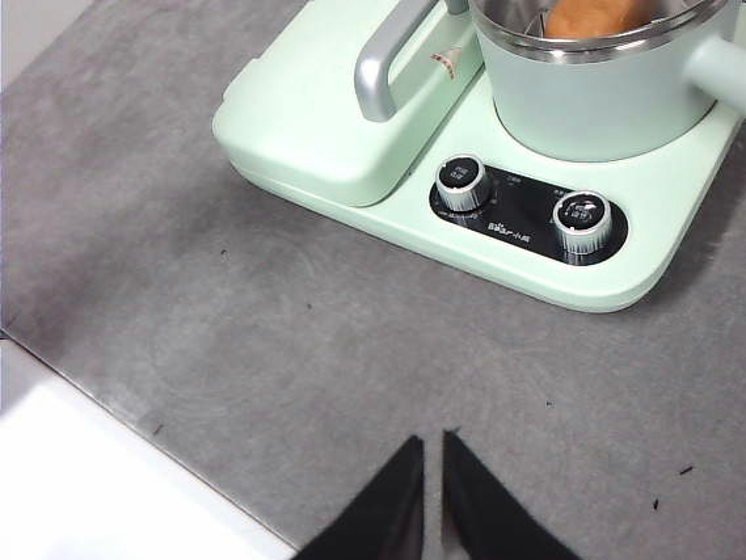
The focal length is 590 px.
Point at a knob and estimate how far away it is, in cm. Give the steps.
Position in the image: (464, 186)
Edges: (451, 159), (476, 208)
Size in pixels = sqrt((476 - 451)^2 + (208 - 159)^2) = 55 px
Real size: about 3.8 cm
Distance = focal length * real size / size in pixels = 590 * 3.8 / 55 = 40.8 cm
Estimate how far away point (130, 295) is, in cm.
51.8
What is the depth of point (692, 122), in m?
0.367
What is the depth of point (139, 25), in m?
0.733
